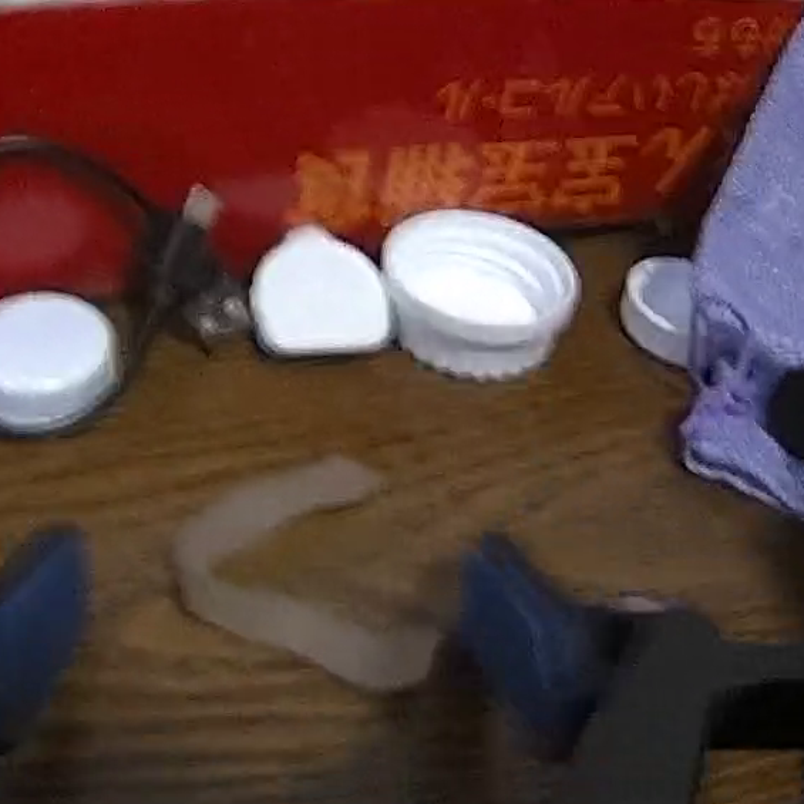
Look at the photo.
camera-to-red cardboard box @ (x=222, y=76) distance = 0.20 meters
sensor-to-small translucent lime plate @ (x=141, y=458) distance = Not in this picture
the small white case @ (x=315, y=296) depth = 0.22 meters
